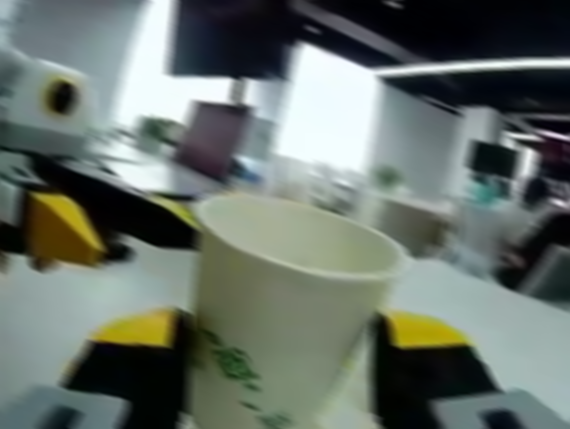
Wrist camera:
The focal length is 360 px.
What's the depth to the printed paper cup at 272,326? about 0.09 m
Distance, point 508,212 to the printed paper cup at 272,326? about 2.46 m
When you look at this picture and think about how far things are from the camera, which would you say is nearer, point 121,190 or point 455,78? point 121,190
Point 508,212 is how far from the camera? about 2.07 m
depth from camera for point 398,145 about 6.42 m
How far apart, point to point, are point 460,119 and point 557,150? about 4.91 m
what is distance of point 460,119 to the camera about 6.85 m
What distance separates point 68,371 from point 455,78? about 6.54 m
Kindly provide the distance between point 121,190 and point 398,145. about 6.69 m
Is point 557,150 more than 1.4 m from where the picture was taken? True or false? true
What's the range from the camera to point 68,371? about 0.30 m
